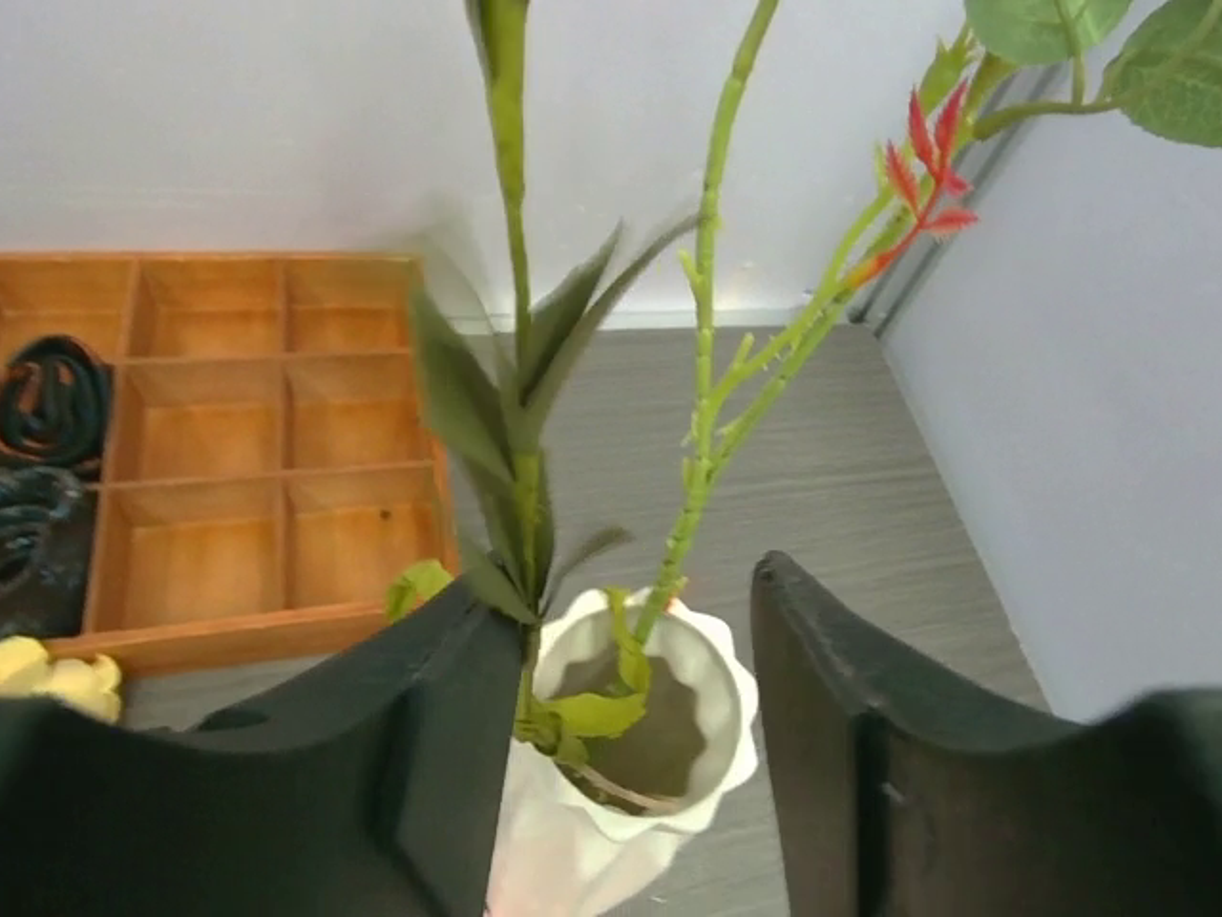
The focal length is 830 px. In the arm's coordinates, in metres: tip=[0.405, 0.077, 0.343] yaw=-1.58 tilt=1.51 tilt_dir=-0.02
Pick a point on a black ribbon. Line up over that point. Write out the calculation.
Black ribbon: pixel (33, 425)
Spot straight below the gripper: (573, 734)
Gap right in the image ≈ -0.264 m
Gap up in the image ≈ 0.190 m
Image right, in the arm's axes = (cos(yaw), sin(yaw)) = (cos(-1.58), sin(-1.58)) = (-0.009, -1.000)
Image up, in the arm's axes = (-sin(yaw), cos(yaw)) = (1.000, -0.009)
Move = gap right · image right + gap up · image up = -0.264 · (-0.009, -1.000) + 0.190 · (1.000, -0.009) = (0.192, 0.262) m
Goal = tip + move = (0.405, 0.077) + (0.192, 0.262) = (0.597, 0.339) m
Distance to move = √(0.192² + 0.262²) = 0.325 m
Lined up before moving (within 0.02 m)? 0.325 ≥ 0.02, so no
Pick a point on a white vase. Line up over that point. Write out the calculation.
White vase: pixel (579, 854)
Spot straight below the gripper: (573, 734)
Gap right in the image ≈ 0.007 m
Gap up in the image ≈ -0.023 m
Image right, in the arm's axes = (cos(yaw), sin(yaw)) = (cos(-1.58), sin(-1.58)) = (-0.009, -1.000)
Image up, in the arm's axes = (-sin(yaw), cos(yaw)) = (1.000, -0.009)
Move = gap right · image right + gap up · image up = 0.007 · (-0.009, -1.000) + (-0.023) · (1.000, -0.009) = (-0.023, -0.007) m
Goal = tip + move = (0.405, 0.077) + (-0.023, -0.007) = (0.382, 0.070) m
Distance to move = √((-0.023)² + (-0.007)²) = 0.024 m
Lined up before moving (within 0.02 m)? 0.024 ≥ 0.02, so no
